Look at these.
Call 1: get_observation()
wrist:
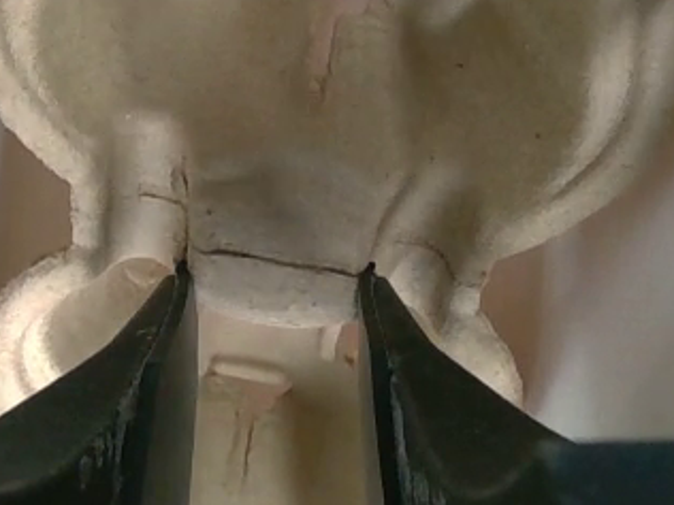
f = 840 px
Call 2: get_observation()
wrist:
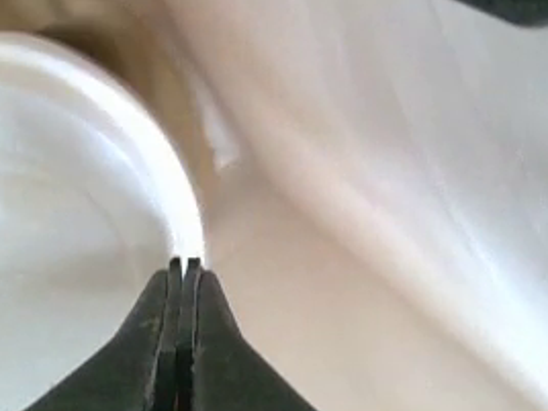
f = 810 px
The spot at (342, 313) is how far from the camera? 14.0 in
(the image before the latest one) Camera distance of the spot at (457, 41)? 5.3 in
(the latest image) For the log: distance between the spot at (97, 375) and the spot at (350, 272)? 10.7 in
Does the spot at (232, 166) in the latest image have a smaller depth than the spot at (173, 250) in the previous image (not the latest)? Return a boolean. false
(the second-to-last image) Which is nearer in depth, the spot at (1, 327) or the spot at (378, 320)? the spot at (378, 320)
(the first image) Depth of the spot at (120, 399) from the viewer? 3.5 in
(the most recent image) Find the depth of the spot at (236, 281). 13.5 in
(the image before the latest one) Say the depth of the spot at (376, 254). 5.6 in
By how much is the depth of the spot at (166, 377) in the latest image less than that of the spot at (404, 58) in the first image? 1.6 in
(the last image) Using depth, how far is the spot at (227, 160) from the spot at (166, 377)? 10.0 in
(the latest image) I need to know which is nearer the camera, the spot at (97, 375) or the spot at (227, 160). the spot at (97, 375)
